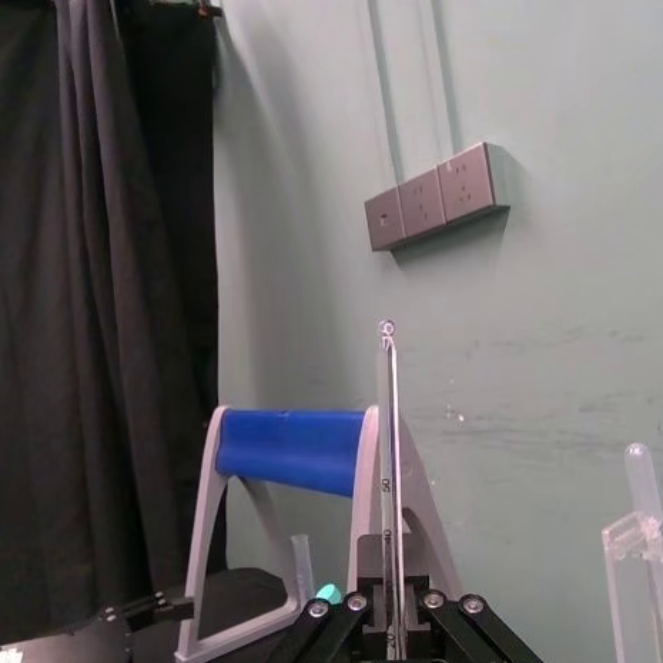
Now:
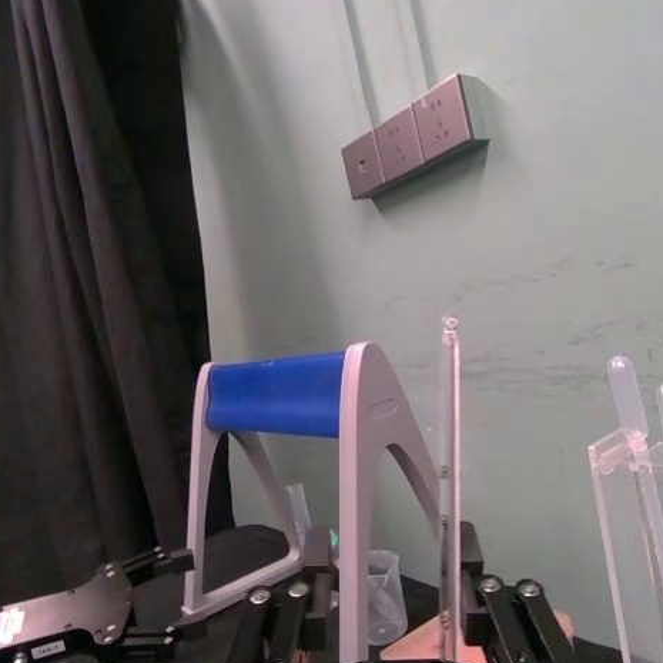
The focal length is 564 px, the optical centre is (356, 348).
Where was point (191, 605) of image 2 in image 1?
[185, 651]
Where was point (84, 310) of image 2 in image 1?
[99, 337]
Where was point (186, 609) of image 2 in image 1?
[179, 655]
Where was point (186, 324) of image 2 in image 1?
[196, 357]
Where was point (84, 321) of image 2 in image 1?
[98, 349]
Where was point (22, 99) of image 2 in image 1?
[58, 129]
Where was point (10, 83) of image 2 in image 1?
[49, 114]
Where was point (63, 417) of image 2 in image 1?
[67, 442]
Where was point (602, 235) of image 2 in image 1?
[617, 308]
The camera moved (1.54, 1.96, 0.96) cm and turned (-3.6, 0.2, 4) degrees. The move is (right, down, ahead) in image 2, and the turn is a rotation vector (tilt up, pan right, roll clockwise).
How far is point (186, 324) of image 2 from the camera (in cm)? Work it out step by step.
Match in image 1: (196, 357)
Lens distortion: small
With the camera's turn undone = (196, 357) rotated by (3.6, -0.2, -4) degrees = (194, 333)
Shift in y = 333 − 324 = 9 px, too small to triangulate
Depth by eye ≈ 125.6 cm
